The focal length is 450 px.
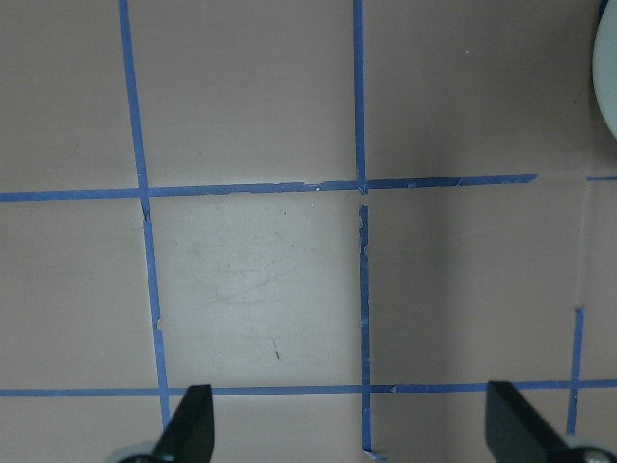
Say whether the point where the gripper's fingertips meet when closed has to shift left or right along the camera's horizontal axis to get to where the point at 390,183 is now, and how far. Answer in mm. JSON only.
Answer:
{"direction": "right", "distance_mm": 74}

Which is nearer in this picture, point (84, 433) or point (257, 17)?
point (257, 17)

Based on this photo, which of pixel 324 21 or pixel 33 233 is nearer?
pixel 324 21

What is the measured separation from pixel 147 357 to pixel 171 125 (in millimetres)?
270

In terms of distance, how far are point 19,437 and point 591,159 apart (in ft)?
2.44

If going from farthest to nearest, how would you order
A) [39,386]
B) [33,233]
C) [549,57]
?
[39,386] → [33,233] → [549,57]

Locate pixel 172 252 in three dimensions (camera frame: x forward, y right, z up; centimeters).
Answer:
(50.4, -15.7, -2.1)

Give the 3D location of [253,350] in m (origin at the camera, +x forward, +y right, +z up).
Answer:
(0.522, -0.068, -0.137)

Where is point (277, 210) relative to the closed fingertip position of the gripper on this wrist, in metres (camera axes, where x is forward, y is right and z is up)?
(0.331, -0.050, 0.082)

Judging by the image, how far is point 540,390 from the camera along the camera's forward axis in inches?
20.46

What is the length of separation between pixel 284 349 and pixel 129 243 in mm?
214

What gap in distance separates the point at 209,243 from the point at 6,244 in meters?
0.23

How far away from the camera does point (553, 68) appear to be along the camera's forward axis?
45.5cm

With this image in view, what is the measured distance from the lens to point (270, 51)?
461mm

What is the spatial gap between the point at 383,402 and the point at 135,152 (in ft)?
1.32

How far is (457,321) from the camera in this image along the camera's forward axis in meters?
0.51

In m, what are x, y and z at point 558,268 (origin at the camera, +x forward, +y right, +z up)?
(0.493, 0.273, -0.039)

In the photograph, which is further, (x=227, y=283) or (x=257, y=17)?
(x=227, y=283)

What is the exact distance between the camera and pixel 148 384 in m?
0.54

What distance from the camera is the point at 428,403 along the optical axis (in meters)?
0.53

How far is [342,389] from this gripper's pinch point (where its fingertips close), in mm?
389

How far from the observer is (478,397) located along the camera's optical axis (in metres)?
0.52

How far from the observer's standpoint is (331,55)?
46.0 cm

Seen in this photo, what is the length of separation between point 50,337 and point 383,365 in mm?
394

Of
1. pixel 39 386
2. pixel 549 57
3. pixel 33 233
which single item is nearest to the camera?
pixel 549 57

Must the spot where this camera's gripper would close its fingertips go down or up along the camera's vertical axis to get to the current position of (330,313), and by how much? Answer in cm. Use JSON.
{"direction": "down", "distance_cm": 3.4}

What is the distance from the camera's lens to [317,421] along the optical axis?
53.6 cm
